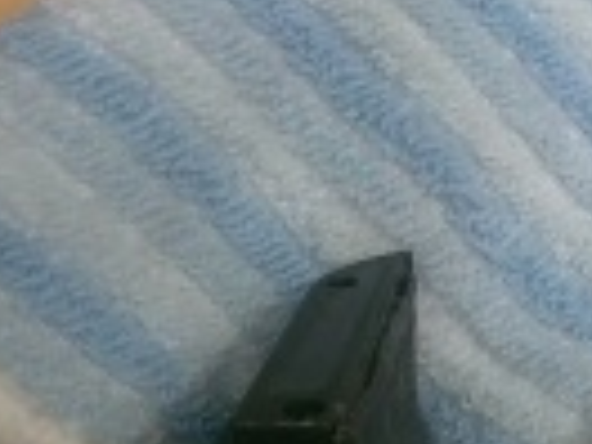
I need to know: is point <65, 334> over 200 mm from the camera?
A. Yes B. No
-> B. No
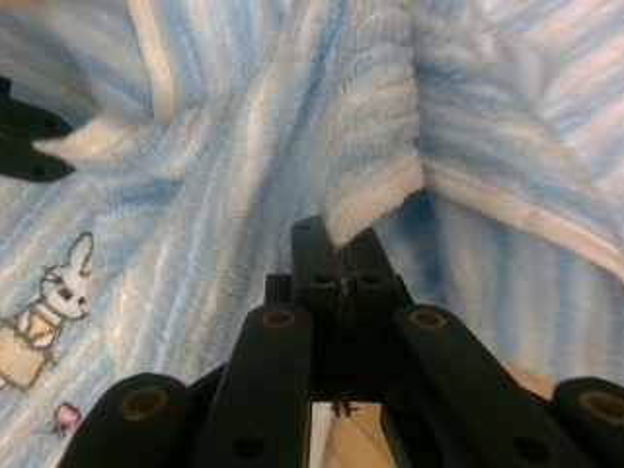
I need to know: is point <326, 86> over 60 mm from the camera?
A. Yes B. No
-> A. Yes
